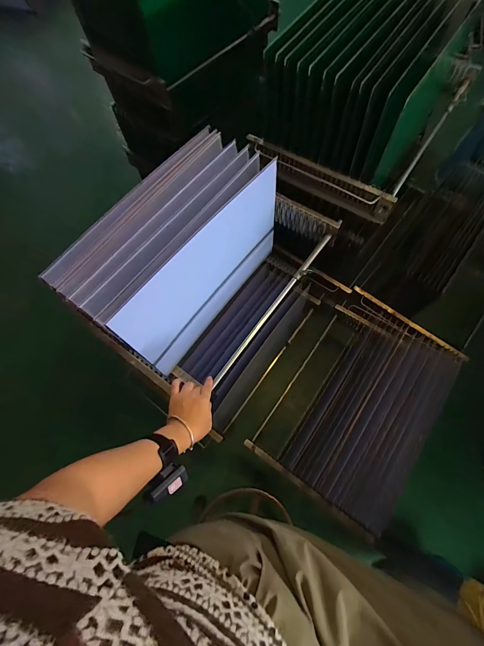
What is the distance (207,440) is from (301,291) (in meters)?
0.54

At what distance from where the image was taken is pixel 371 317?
3.074 feet

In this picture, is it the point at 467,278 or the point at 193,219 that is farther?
the point at 467,278

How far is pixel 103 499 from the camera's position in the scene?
336 millimetres

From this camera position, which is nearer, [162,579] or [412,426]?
[162,579]

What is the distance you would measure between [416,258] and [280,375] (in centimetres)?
60.2

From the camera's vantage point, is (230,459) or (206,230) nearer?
(206,230)

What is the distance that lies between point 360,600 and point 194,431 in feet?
1.07

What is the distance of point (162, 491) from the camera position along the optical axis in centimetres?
46.2

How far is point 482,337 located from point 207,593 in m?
1.33

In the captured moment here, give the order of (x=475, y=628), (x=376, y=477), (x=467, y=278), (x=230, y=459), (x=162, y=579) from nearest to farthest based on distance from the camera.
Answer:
(x=162, y=579), (x=475, y=628), (x=376, y=477), (x=230, y=459), (x=467, y=278)

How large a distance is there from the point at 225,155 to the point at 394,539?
1.18 meters

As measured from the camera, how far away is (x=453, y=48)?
824 mm

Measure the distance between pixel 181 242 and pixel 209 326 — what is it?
1.083 ft

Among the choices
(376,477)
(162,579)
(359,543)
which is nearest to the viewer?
(162,579)

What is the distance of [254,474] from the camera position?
3.461 feet

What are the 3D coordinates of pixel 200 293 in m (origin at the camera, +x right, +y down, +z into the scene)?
(-0.105, -0.073, 0.763)

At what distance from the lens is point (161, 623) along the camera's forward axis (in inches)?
6.90

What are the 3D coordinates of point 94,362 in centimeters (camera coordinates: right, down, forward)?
(-43.7, 11.7, 89.7)

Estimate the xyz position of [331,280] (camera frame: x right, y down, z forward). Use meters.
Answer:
(0.321, -0.153, 1.088)

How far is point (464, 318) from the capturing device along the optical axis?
1318 millimetres

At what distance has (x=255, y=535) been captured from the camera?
44.3 cm

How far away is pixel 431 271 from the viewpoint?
0.94m
